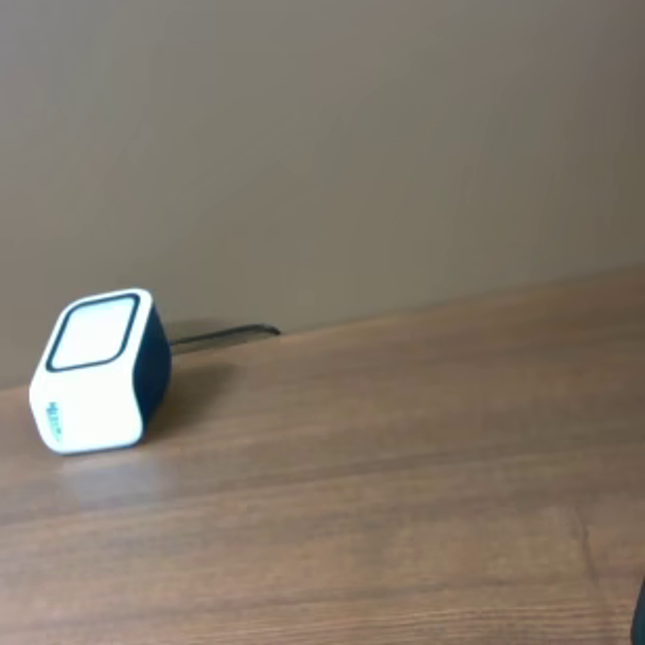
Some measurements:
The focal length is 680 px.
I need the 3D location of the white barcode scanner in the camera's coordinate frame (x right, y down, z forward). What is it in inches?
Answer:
(-6.1, 0.9, 20.2)
